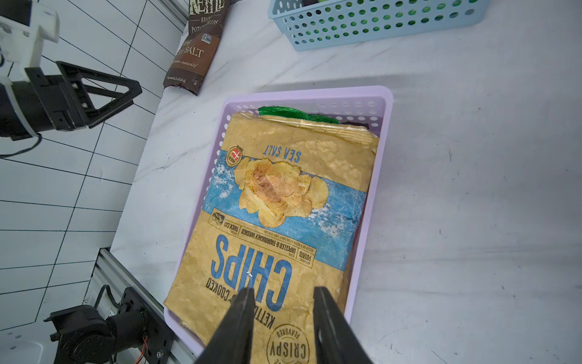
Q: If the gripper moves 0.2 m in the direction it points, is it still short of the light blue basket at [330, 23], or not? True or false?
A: true
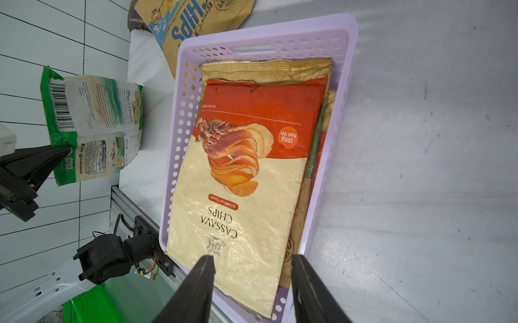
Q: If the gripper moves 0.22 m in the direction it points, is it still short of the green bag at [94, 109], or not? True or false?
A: true
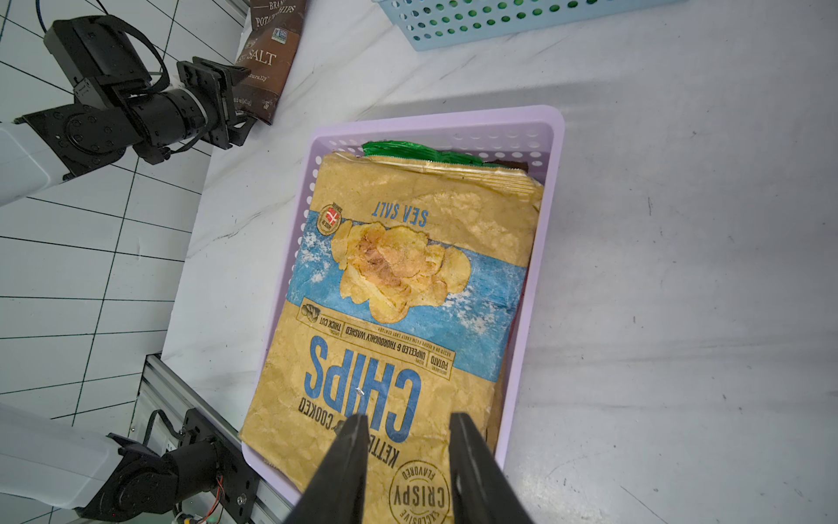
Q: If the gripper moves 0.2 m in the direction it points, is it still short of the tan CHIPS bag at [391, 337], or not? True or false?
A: false
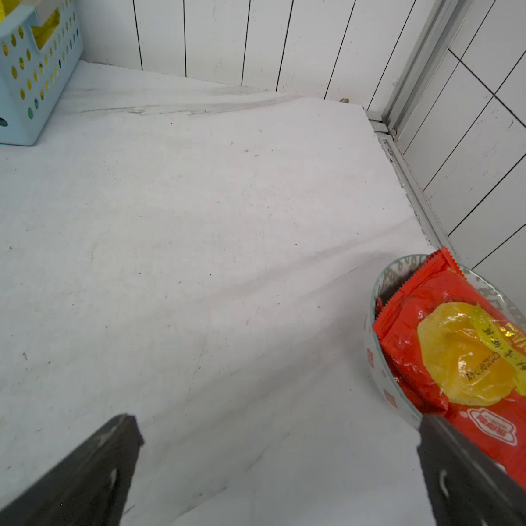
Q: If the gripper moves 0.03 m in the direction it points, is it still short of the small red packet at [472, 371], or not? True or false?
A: true
